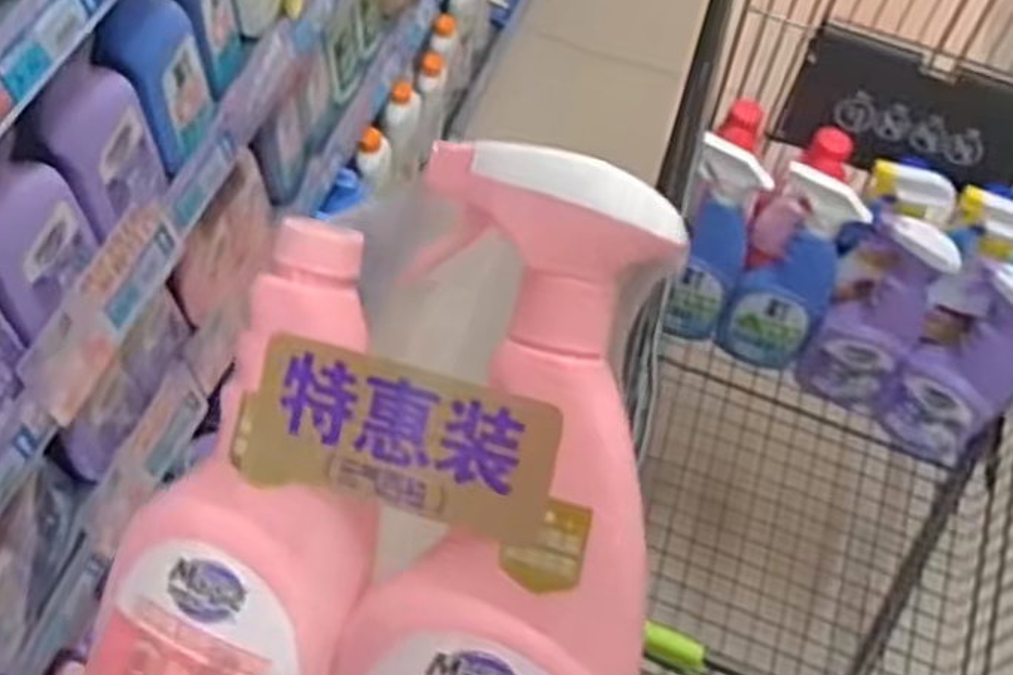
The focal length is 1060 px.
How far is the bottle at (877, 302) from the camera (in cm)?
113.9
